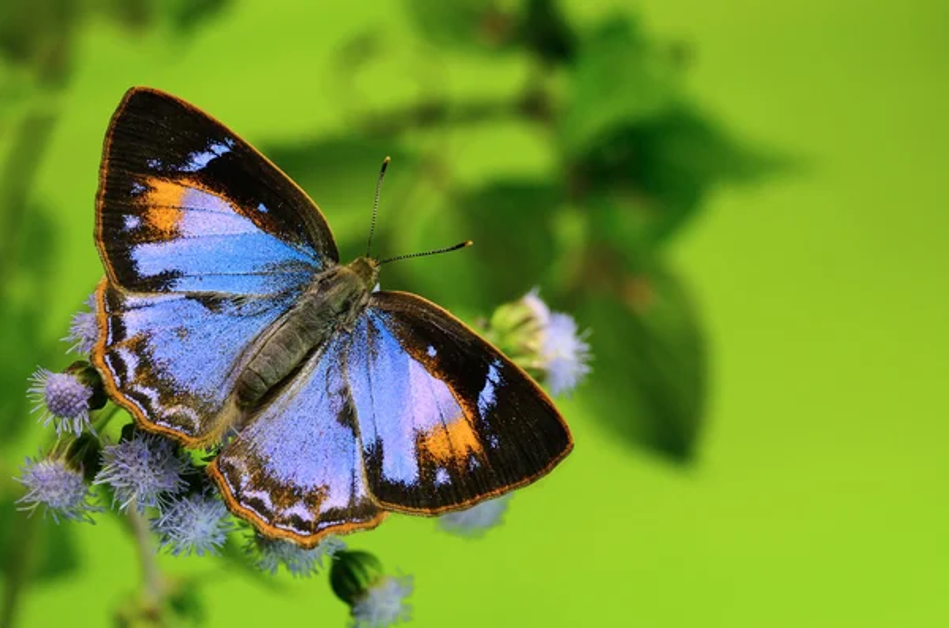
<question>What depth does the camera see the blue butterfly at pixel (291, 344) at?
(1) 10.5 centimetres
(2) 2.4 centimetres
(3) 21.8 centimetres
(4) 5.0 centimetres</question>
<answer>1</answer>
